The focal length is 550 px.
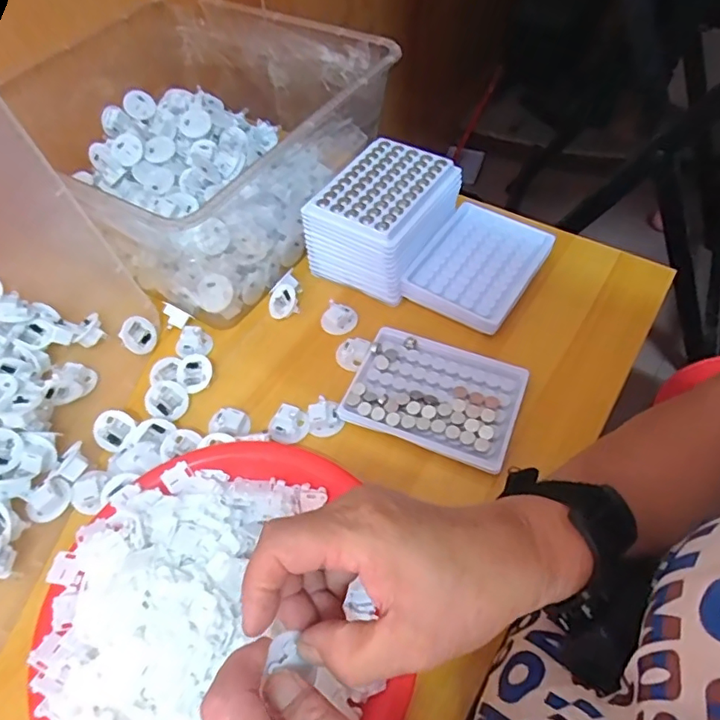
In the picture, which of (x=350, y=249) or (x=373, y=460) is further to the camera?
(x=350, y=249)

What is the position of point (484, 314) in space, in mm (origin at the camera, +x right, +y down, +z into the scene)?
(106, -39, 469)

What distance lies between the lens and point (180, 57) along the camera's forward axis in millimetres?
610

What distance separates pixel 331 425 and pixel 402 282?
0.478 feet

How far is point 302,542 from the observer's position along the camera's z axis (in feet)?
0.731

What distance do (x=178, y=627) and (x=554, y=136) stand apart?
53.16 inches

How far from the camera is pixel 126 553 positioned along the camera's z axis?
345 millimetres

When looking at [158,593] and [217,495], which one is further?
[217,495]

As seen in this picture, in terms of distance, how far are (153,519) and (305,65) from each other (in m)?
0.448

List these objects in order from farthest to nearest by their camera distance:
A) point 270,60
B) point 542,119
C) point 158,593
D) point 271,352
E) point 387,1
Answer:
point 542,119 → point 387,1 → point 270,60 → point 271,352 → point 158,593

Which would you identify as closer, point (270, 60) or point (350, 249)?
point (350, 249)

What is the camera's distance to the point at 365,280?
49.7 centimetres

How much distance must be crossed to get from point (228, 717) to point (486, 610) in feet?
0.359

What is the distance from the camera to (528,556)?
24.6 cm

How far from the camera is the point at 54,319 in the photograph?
1.560 feet

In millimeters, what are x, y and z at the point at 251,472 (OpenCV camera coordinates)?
(-79, 82, 395)

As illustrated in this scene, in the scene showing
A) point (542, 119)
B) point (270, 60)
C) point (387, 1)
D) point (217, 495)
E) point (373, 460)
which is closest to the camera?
point (217, 495)

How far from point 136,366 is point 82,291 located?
0.082m

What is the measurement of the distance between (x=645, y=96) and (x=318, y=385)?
45.65 inches

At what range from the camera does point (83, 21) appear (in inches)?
21.00

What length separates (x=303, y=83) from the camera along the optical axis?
565 millimetres

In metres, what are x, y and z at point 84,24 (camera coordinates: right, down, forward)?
(-0.272, -0.331, 0.535)

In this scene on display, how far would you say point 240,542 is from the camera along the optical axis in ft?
1.169
